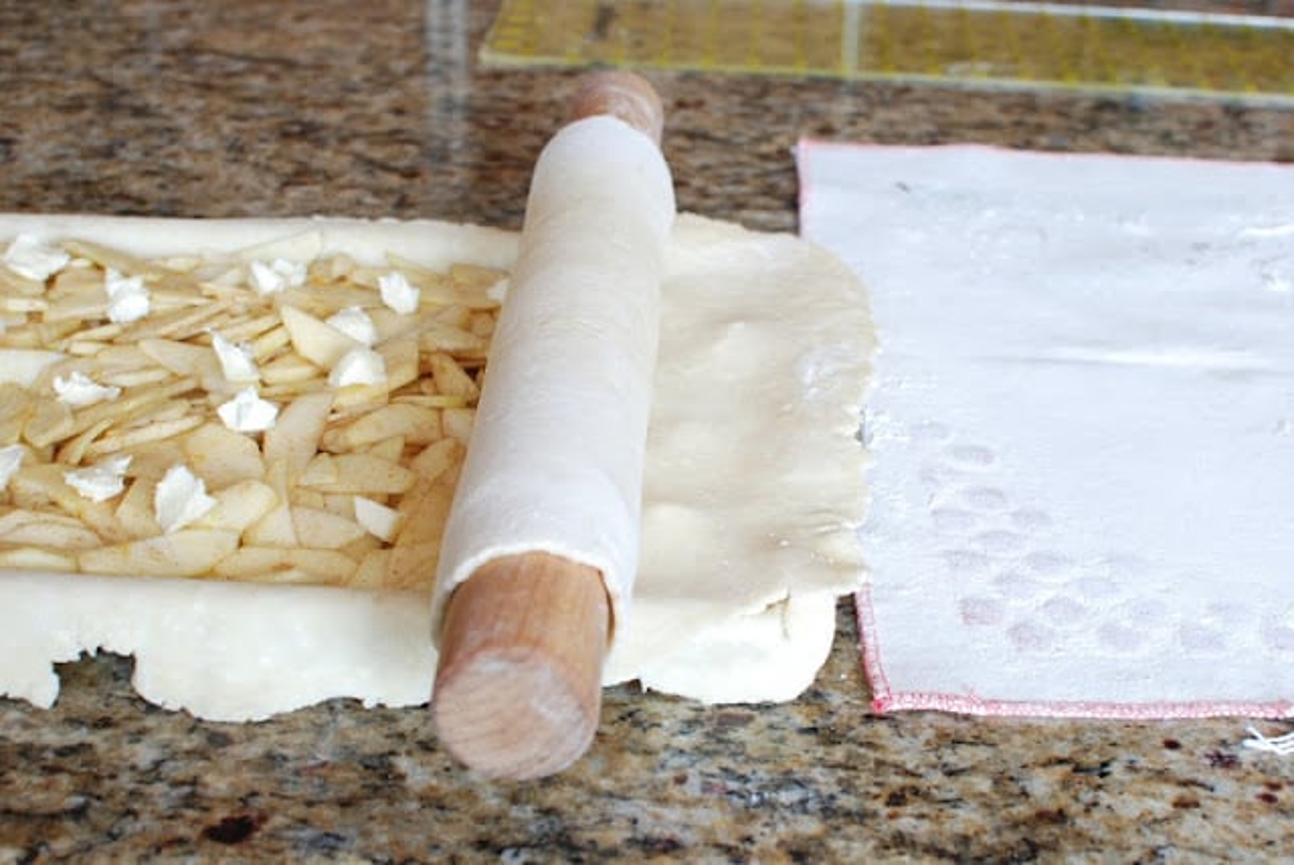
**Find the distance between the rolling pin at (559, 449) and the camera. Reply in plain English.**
100.5cm or so.

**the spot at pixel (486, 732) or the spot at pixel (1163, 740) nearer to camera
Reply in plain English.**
Going with the spot at pixel (486, 732).

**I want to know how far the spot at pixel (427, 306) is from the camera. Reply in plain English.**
About 128.0cm.

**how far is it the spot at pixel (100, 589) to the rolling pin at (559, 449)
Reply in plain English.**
It's about 19.6cm.

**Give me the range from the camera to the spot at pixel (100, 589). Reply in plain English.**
Somewhere near 100.9cm.

